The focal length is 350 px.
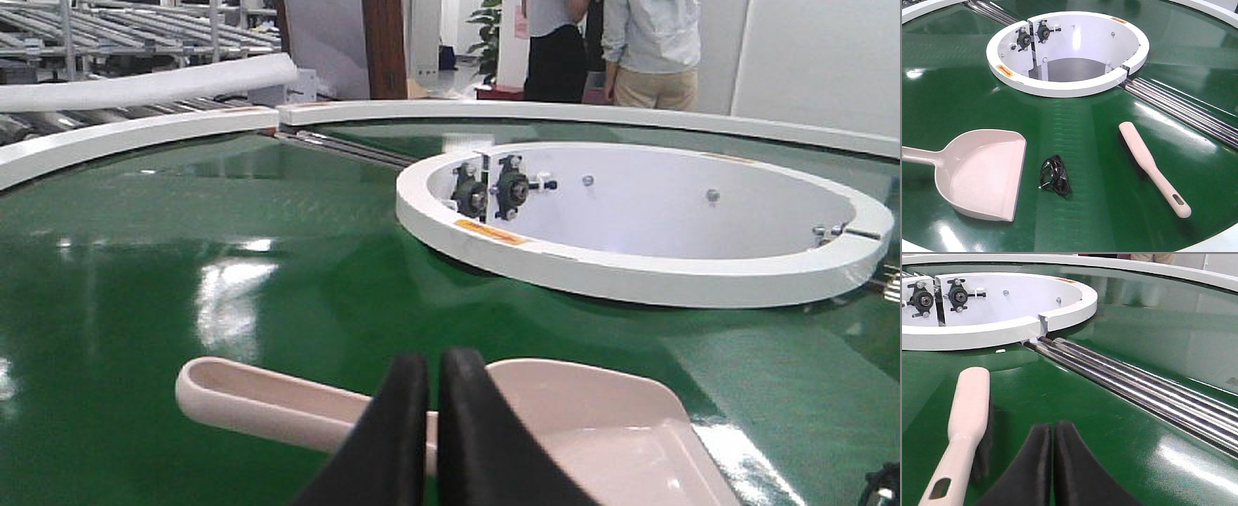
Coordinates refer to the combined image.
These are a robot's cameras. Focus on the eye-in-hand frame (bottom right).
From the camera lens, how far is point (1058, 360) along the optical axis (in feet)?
1.991

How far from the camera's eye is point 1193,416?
460mm

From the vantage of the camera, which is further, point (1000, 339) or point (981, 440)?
point (1000, 339)

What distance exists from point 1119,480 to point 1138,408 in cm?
14.4

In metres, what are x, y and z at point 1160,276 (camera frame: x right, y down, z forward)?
(0.350, -0.402, 1.359)

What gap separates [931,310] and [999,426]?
742 millimetres

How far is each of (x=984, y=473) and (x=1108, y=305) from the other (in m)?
0.709

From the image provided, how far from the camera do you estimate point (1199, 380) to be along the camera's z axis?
560 mm

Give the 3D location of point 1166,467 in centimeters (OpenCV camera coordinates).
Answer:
(9.8, 8.9, 36.9)

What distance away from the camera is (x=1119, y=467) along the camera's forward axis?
366 mm

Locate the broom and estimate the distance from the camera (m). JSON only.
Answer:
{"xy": [961, 442], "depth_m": 0.286}

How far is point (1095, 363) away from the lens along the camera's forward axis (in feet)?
1.972

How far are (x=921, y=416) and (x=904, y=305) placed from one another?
2.141 ft

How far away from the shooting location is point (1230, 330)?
0.784 metres

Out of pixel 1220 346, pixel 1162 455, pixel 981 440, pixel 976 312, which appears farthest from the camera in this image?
pixel 976 312

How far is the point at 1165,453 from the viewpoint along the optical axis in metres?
0.390

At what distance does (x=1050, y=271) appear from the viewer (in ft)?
4.747

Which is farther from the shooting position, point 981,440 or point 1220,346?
point 1220,346
